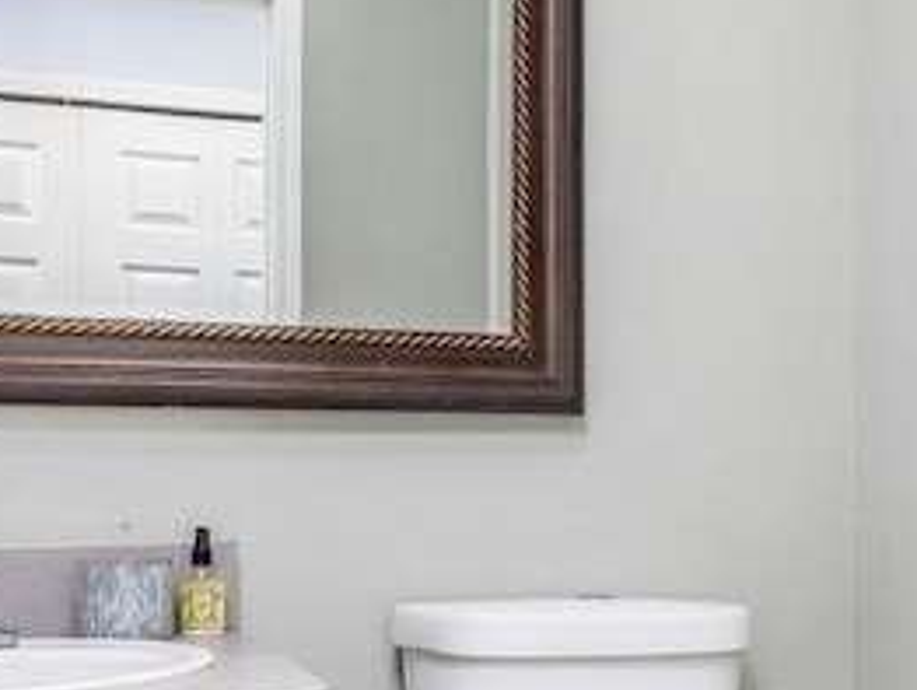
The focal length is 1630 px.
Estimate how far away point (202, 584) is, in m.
1.83
